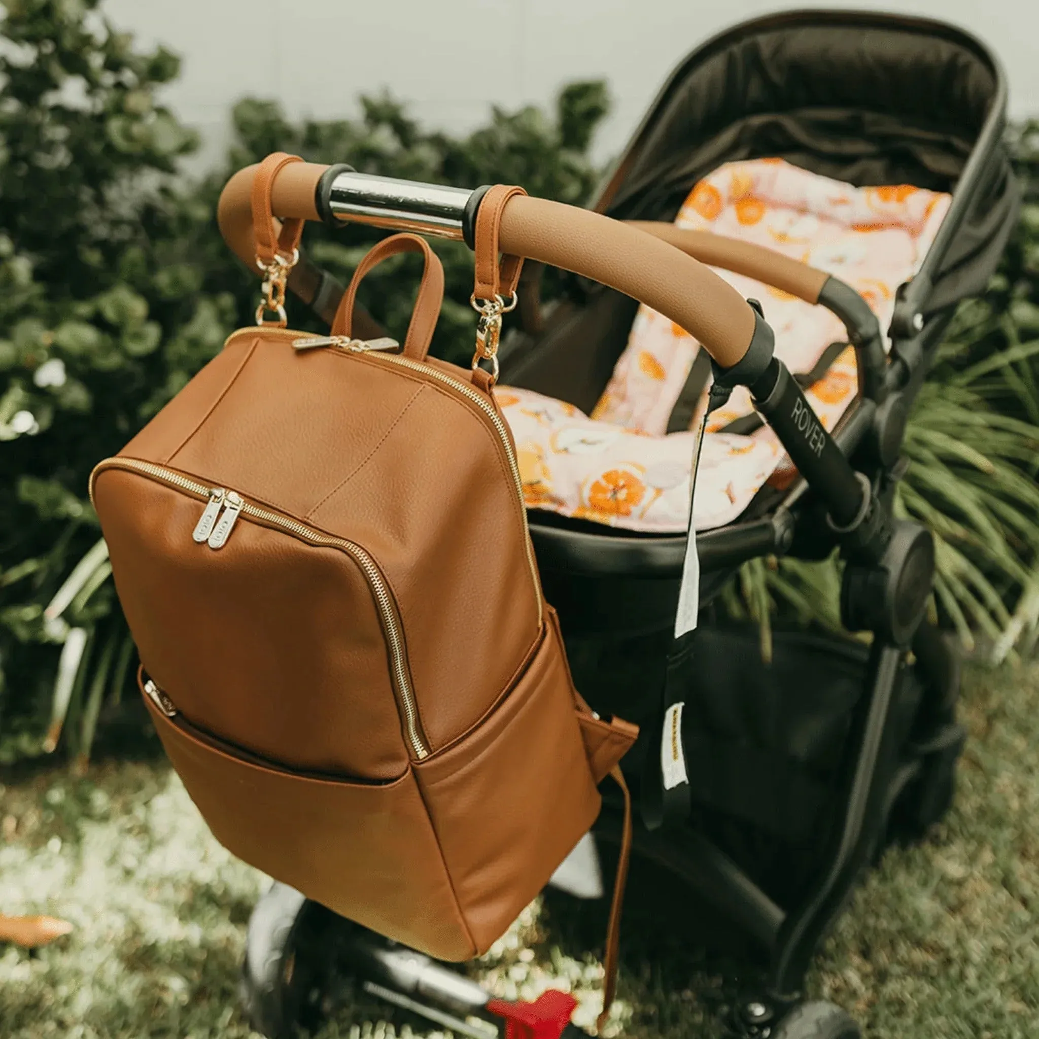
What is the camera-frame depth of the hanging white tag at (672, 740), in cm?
104.4
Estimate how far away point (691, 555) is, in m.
0.945
